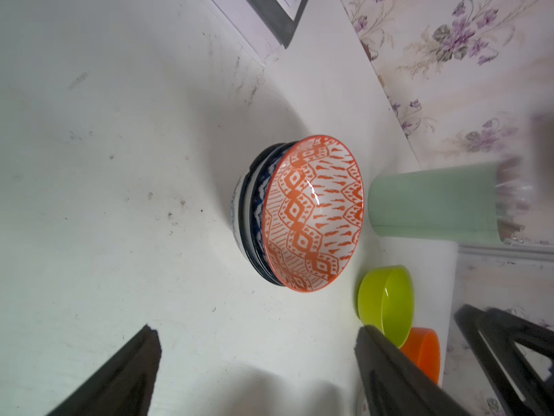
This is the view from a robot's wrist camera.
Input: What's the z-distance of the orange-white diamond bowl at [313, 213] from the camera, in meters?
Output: 0.241 meters.
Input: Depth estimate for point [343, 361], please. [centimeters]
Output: 35.2 centimeters.
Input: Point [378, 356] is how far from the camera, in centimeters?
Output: 8.2 centimeters.
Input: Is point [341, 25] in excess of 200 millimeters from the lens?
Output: Yes.
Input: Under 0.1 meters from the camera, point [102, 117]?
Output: No.
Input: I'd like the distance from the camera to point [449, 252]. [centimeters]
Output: 72.9 centimeters.
